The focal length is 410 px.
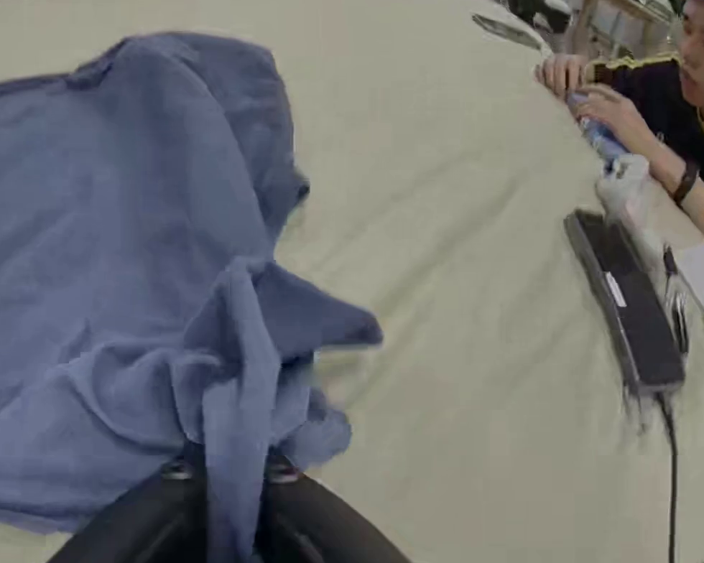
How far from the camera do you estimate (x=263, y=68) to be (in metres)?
0.37

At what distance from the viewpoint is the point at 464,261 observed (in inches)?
11.16

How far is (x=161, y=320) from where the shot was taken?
20.8 cm

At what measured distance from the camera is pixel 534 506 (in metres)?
0.20

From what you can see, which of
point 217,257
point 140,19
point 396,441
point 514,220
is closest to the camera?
point 396,441

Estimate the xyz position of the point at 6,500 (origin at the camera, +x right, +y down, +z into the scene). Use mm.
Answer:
(-132, 94, 107)

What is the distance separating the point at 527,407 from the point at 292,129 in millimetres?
274

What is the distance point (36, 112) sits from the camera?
0.30m

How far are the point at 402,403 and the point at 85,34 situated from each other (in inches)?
24.30

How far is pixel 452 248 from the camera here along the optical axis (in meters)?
0.29

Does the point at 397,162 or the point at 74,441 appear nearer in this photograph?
the point at 74,441

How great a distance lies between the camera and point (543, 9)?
318.5cm

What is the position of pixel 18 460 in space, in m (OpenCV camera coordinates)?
(-0.130, 0.078, 0.117)

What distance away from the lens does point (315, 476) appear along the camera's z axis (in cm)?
17.4

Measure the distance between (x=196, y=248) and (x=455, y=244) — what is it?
0.18 m

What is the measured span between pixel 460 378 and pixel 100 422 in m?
0.19

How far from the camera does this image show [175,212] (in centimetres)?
24.5

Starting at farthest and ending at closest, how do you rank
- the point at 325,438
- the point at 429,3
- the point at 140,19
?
1. the point at 429,3
2. the point at 140,19
3. the point at 325,438

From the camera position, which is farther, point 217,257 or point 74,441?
point 217,257

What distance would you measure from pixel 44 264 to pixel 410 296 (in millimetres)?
240

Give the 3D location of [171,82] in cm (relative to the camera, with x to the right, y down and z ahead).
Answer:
(-14.5, -17.3, 29.6)

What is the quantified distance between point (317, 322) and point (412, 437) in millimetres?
86
